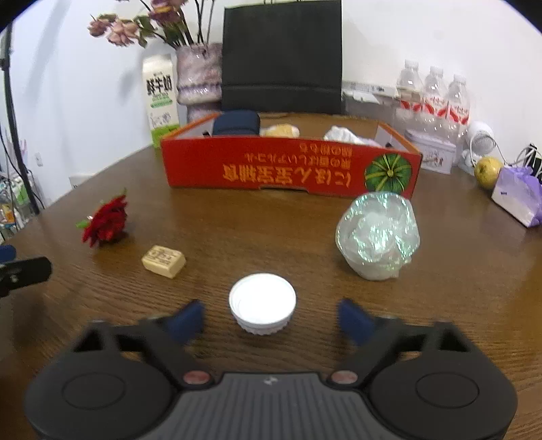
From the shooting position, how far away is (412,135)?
403 mm

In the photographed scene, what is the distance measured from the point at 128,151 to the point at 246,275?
845mm

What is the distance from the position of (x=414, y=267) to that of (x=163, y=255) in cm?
21.5

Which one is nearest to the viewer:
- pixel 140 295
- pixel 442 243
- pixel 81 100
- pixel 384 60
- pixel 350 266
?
pixel 140 295

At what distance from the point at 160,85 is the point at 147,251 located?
0.455 m

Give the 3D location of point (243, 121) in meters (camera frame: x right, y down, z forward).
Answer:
(-0.043, -0.183, 0.342)

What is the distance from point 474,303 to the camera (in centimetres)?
15.8

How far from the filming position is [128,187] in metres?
0.346

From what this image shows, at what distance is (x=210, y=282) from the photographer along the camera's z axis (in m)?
0.188

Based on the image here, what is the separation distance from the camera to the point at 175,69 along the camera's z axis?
0.466m

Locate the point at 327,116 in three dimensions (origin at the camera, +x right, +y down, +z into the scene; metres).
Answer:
(0.107, -0.245, 0.433)

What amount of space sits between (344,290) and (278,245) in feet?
0.239

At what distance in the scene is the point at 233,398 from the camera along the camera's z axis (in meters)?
0.048

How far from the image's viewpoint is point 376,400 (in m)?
0.045

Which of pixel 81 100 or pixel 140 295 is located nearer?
pixel 140 295

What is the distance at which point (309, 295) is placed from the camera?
17.6 centimetres

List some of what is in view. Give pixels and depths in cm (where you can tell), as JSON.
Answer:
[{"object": "purple packet", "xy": [518, 195]}, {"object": "crinkled clear plastic wrap ball", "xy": [378, 235]}, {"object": "small tan block", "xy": [163, 261], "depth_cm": 18.7}, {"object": "white ribbed cap", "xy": [262, 307], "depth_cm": 14.9}, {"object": "tin", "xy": [430, 151], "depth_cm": 39.5}, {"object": "pear", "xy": [488, 171]}]

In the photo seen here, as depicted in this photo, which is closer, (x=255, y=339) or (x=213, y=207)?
(x=255, y=339)
